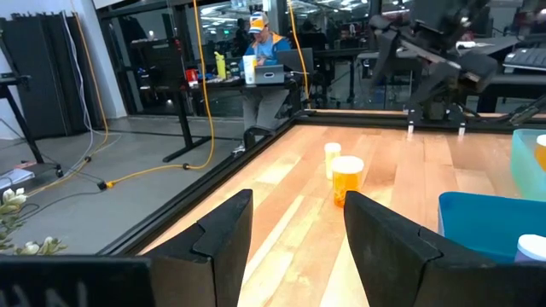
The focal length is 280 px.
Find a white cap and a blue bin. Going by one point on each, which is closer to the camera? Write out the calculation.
White cap: pixel (347, 165), depth ≈ 39.0 cm
Blue bin: pixel (484, 221), depth ≈ 29.3 cm
Compare the depths: 29.3 < 39.0
Closer: blue bin
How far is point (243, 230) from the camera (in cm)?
8.7
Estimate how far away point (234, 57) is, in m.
2.483
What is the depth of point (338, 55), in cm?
303.0
